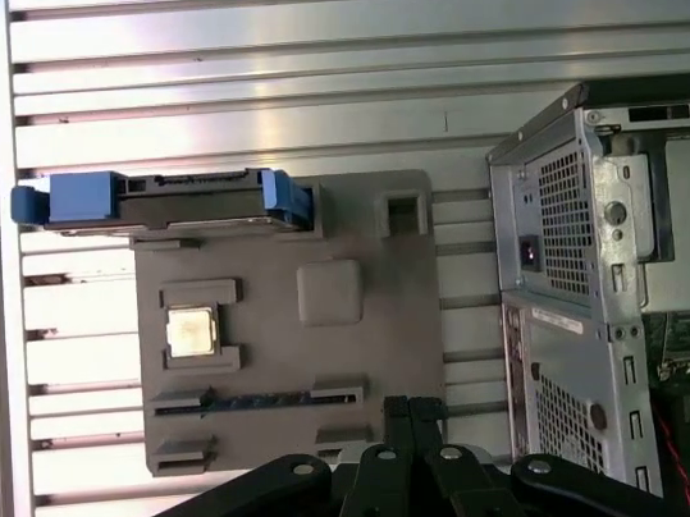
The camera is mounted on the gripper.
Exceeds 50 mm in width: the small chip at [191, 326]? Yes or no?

No.

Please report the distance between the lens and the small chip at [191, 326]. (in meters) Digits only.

0.351

